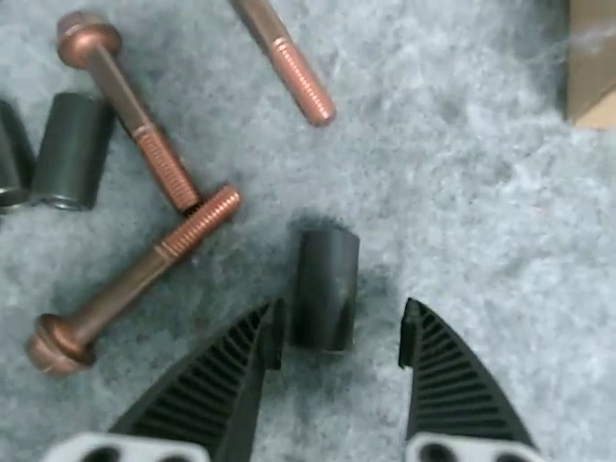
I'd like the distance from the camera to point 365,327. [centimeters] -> 13.1 cm from the camera.
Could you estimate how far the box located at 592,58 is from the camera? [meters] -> Maybe 0.128 m.
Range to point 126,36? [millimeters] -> That's 152 mm.
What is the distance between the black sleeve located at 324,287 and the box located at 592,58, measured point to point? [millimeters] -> It comes to 103 mm.
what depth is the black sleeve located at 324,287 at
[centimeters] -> Depth: 12.1 cm.
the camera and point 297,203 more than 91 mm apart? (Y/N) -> Y
